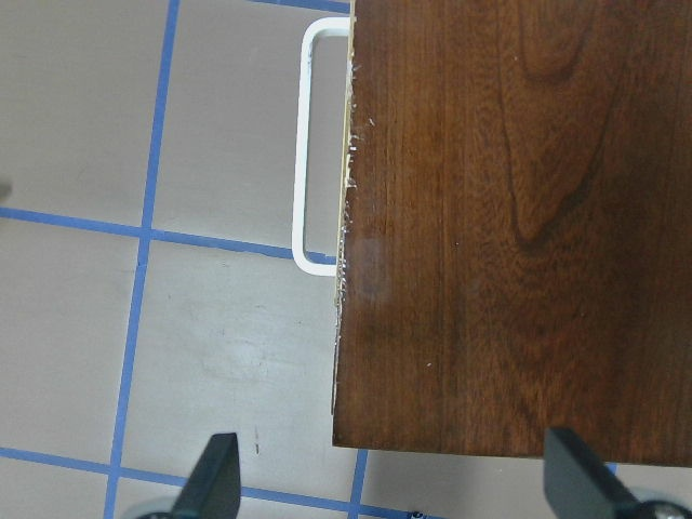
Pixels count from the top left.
| L/R of the white bar handle at <325, 27> w.r.t. gripper | left |
| the white bar handle at <325, 27> depth along approach from the jaw tips (metres) | 0.19 |
